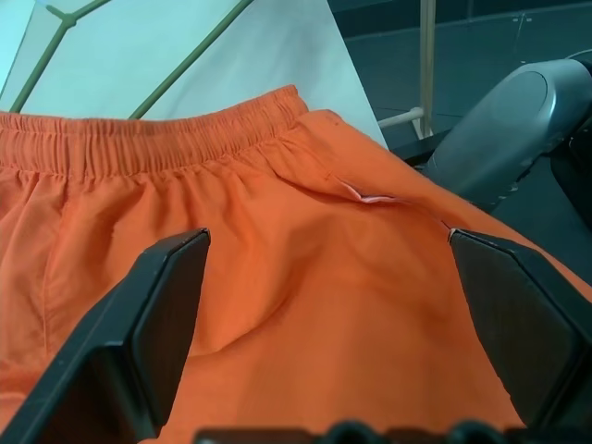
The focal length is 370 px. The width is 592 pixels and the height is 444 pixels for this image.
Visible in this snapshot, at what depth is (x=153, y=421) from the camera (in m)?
0.07

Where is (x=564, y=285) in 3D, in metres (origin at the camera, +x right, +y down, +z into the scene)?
(0.053, 0.012, 0.070)

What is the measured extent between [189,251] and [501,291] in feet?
0.24

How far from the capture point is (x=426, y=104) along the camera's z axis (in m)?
1.00

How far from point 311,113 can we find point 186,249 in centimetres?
15.9

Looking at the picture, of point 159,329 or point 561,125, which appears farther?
point 561,125

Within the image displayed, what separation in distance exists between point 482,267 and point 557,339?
1.06 inches

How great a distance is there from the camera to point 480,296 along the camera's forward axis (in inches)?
3.55

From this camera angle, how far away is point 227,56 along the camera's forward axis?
322 mm

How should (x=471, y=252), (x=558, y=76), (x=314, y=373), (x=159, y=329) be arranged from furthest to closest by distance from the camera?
(x=558, y=76)
(x=314, y=373)
(x=471, y=252)
(x=159, y=329)

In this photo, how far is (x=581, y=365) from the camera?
6.1 cm

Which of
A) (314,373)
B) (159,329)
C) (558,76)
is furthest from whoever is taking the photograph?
(558,76)

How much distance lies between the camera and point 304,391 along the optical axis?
6.10 inches

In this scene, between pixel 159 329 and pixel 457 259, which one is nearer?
pixel 159 329

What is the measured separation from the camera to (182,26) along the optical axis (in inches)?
14.52

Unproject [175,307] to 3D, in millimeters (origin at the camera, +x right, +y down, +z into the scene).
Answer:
(-25, 18, 77)

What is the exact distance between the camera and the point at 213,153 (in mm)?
223

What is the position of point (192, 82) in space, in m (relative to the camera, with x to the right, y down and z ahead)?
(-0.087, -0.122, 0.319)

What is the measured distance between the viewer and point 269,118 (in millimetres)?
228

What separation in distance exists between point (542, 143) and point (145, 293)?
0.38m

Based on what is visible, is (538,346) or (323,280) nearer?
(538,346)

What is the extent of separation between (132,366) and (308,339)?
4.48 inches

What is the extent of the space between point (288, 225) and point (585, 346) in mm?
132
